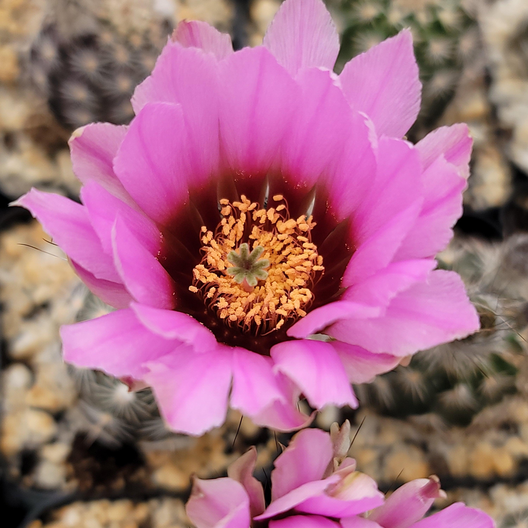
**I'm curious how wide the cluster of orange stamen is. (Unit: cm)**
1.9

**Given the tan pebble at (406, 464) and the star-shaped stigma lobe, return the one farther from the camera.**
tan pebble

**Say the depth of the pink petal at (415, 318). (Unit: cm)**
11.1

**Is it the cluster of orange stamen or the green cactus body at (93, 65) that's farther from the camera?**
green cactus body

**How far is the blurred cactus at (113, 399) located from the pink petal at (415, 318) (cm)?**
6.4

